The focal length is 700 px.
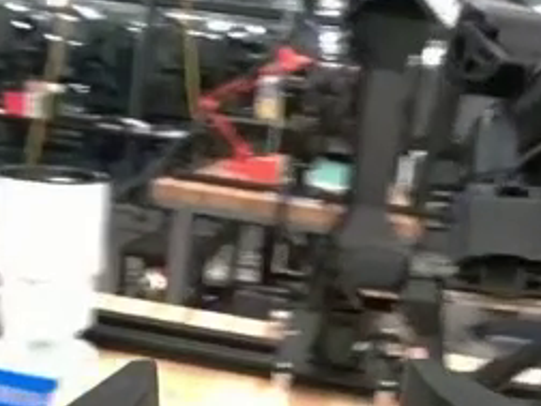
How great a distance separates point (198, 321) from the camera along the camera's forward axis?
34.35 inches

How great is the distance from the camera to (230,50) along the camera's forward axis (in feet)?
15.030

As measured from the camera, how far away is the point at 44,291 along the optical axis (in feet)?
2.016

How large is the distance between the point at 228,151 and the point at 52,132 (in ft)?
6.726

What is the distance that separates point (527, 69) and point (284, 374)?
400mm

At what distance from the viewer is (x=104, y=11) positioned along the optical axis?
4.616 meters

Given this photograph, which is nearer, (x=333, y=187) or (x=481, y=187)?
(x=481, y=187)

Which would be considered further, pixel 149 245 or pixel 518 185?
pixel 149 245

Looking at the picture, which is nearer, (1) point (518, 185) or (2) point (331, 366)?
(1) point (518, 185)

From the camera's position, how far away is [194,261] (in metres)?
2.300

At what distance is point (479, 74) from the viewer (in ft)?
1.507

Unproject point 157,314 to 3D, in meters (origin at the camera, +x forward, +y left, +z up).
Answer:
(0.869, 0.144, -0.142)

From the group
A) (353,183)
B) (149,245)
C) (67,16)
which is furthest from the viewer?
(67,16)

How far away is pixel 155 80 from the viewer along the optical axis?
464.5 cm

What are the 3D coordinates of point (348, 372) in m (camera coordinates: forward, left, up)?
(0.732, -0.082, -0.181)

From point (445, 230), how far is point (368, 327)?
1.058 ft

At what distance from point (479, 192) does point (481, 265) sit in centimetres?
4.5

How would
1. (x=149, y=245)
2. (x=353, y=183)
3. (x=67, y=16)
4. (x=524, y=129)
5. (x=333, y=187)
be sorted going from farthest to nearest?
(x=67, y=16)
(x=149, y=245)
(x=333, y=187)
(x=353, y=183)
(x=524, y=129)

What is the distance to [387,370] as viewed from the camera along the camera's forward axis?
28.98 inches

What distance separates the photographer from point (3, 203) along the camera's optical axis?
61.6cm

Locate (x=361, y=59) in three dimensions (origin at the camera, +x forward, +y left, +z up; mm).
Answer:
(699, -87, 138)

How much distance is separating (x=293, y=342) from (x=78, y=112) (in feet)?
12.551

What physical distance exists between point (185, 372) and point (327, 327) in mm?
158
